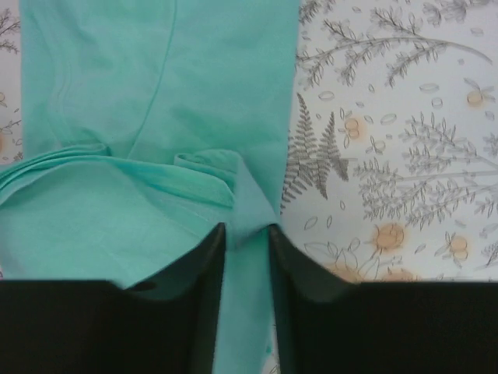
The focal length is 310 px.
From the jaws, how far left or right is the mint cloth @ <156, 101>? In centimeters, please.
7.0 cm to the left

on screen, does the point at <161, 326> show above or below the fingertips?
below

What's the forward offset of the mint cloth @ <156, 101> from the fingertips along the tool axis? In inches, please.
4.7 in

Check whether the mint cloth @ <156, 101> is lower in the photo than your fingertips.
no

